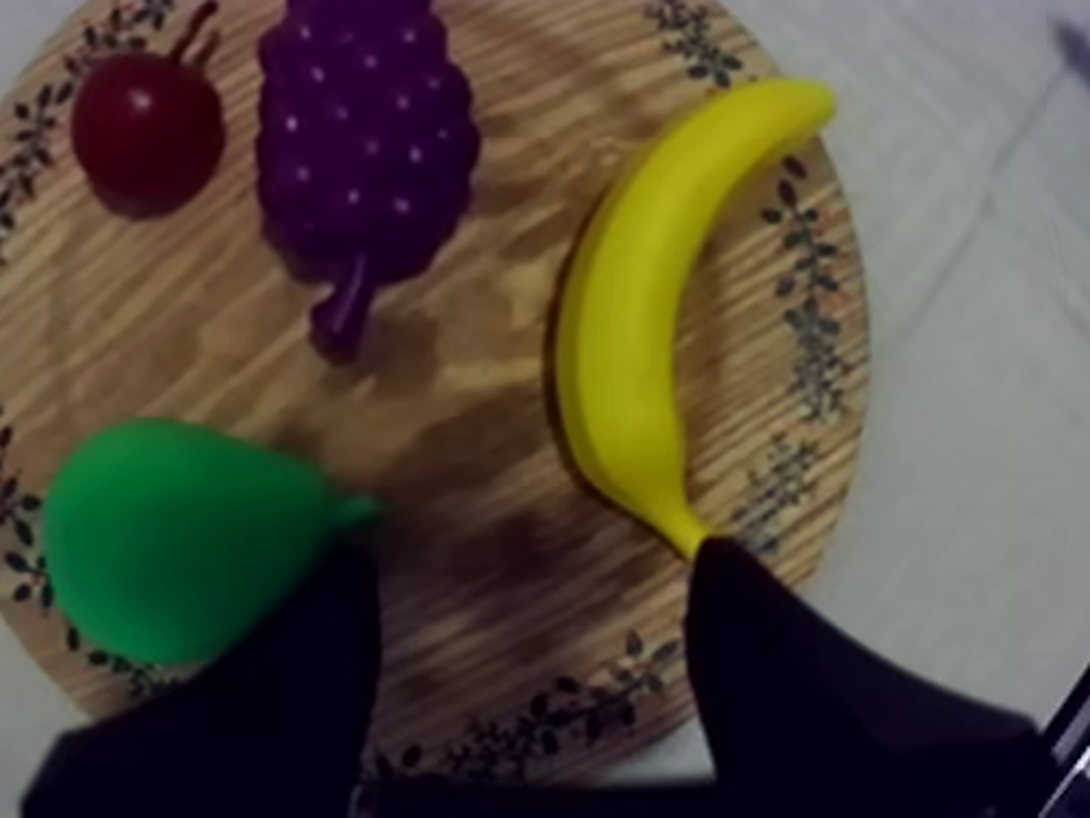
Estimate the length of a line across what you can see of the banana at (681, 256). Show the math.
True size ~ 13.4 cm
Endpoints: (611, 503), (729, 90)
Size in pixels = sqrt((729 - 611)**2 + (503 - 90)**2) = 430 px
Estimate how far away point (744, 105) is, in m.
0.243
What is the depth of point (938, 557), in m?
0.275
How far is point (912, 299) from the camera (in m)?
0.283
